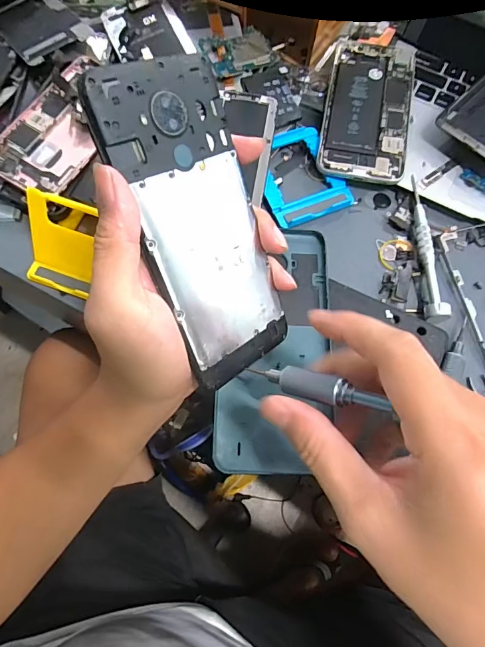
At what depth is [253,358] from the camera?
0.843ft

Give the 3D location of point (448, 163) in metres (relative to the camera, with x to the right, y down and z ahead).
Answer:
(0.180, -0.140, 0.352)

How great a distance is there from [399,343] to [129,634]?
0.345 meters

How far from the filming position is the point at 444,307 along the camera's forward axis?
298 mm

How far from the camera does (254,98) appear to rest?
35.7 cm

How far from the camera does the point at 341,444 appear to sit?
7.40 inches

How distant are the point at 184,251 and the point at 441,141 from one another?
280 millimetres

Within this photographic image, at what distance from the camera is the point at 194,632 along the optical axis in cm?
37.0

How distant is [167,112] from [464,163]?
0.909ft

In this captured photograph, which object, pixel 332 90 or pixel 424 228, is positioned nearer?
pixel 424 228

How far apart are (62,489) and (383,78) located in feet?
1.388

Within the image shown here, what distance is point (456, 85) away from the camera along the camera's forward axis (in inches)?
15.11

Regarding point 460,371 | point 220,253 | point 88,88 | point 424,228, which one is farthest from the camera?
point 424,228

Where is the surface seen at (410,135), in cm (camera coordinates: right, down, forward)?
(14.9, -16.7, 35.8)

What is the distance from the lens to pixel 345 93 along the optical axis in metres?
0.366

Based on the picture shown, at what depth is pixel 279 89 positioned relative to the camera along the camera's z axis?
36.7cm

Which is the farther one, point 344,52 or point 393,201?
point 344,52

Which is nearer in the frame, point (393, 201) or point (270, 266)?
point (270, 266)

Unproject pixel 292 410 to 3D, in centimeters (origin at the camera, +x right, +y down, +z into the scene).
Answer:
(2.5, 4.3, 20.2)

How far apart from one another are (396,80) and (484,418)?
13.41 inches

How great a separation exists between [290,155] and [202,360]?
0.746ft

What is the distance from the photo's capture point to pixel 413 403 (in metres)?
0.163

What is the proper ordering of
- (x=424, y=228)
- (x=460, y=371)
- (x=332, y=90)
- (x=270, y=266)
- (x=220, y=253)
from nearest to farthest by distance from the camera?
1. (x=220, y=253)
2. (x=270, y=266)
3. (x=460, y=371)
4. (x=424, y=228)
5. (x=332, y=90)
